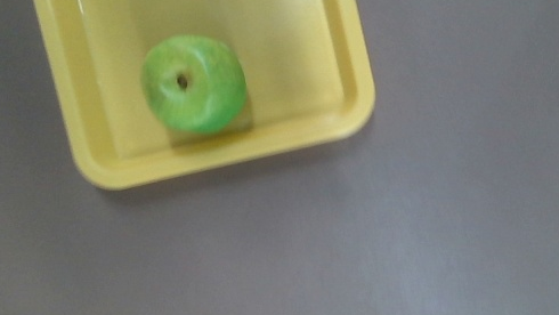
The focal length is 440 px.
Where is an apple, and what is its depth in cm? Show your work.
Location: (192, 78)
Opposite edges: (142, 84), (244, 84)
Apparent size = 244 - 142 = 102 px
True size: about 7.6 cm
Distance = focal length * true size / apparent size = 440 * 7.6 / 102 = 32.8 cm
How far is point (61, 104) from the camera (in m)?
0.375
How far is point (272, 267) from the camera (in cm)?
40.2
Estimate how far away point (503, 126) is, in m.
0.387
